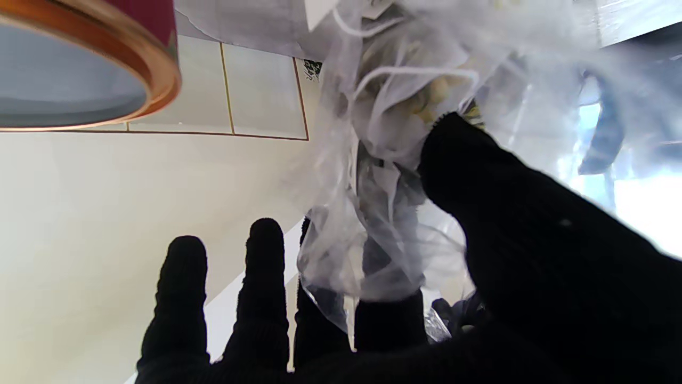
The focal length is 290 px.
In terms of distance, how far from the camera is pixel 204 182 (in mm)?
356

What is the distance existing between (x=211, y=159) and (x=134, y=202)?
9.7cm

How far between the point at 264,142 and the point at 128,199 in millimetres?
173

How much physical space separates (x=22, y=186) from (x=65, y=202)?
0.04 meters

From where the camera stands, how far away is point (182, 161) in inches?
13.62

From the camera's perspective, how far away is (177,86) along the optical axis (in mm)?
97

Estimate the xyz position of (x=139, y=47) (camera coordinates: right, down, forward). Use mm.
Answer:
(-47, -37, 71)

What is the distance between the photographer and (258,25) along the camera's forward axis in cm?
34.3

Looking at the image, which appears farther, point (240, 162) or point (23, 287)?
point (240, 162)

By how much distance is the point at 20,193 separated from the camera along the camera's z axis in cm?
26.9

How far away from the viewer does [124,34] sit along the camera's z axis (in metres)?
0.07

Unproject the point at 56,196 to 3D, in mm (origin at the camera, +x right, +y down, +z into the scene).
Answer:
(-268, 1, 283)

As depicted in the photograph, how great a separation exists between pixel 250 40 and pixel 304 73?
0.09 metres

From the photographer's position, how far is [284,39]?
376 millimetres

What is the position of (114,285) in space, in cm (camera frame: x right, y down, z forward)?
(-22.0, 9.2, 29.6)

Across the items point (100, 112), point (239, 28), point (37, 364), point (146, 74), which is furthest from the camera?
point (239, 28)

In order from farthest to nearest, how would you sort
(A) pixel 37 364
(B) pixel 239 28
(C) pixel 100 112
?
(B) pixel 239 28 → (A) pixel 37 364 → (C) pixel 100 112

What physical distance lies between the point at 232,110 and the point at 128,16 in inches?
13.08

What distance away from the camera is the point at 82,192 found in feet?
0.96

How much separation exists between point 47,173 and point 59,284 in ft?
0.36

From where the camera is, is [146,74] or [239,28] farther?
[239,28]

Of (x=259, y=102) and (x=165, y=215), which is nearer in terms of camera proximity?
(x=165, y=215)

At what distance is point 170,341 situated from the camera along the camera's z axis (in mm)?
108
